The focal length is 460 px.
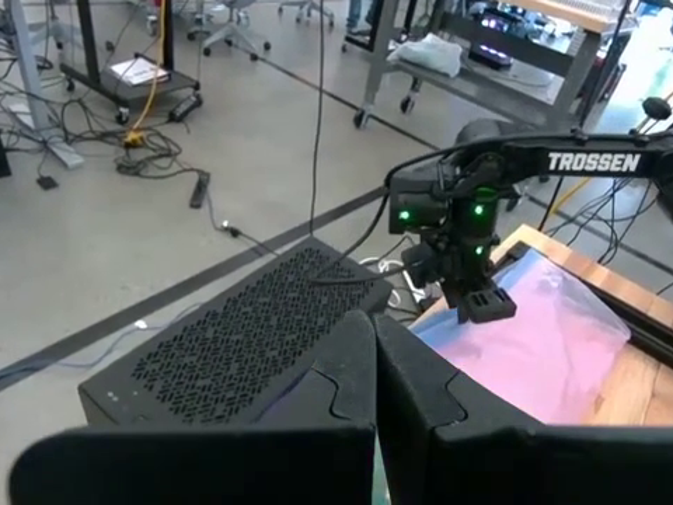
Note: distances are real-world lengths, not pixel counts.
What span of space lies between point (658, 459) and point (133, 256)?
6.384 ft

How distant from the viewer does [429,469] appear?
0.063m

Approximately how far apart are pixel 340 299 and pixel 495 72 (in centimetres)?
289.6

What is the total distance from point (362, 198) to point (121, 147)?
1.308 m

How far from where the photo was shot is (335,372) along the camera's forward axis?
7.3 centimetres

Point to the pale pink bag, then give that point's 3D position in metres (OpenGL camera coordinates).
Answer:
[558, 330], at (0.318, -0.111, -0.646)

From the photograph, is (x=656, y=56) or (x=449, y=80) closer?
(x=449, y=80)

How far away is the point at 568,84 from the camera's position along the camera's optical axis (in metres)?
2.224

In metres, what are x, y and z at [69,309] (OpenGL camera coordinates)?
(-0.910, -0.193, -1.537)

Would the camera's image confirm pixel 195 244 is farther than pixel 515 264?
Yes

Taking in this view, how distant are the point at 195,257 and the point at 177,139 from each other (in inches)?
40.98

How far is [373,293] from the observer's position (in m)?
0.990

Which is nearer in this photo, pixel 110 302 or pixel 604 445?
pixel 604 445

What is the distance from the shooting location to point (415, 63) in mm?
3114

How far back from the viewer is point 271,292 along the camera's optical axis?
0.942 metres

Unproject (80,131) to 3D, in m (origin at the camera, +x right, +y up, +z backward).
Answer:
(-1.380, 0.655, -2.442)

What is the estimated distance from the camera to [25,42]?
2059 millimetres

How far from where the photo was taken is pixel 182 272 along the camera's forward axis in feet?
5.828
